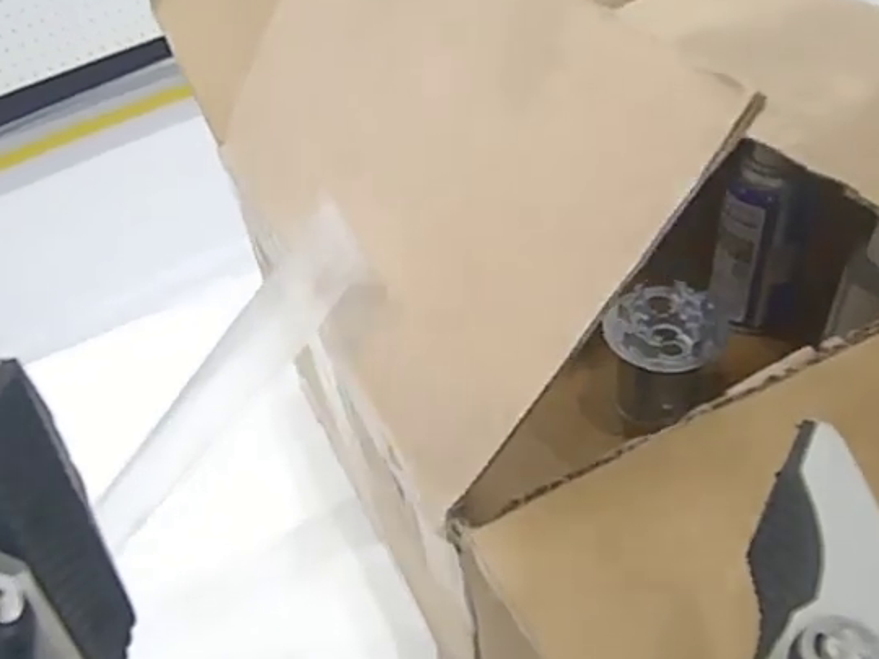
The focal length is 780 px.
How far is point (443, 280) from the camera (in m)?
0.210
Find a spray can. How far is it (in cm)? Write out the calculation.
Pixel: (759, 215)
Opposite edges: (716, 237), (798, 250)
Span in pixels = √((798 - 716)² + (250 - 237)²) = 83 px
Physical span ≈ 4.0 cm
Distance from the camera = focal length · physical span / span in pixels = 780 · 4.0 / 83 = 37.6 cm
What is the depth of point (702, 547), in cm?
17.1
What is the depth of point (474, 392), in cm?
19.7
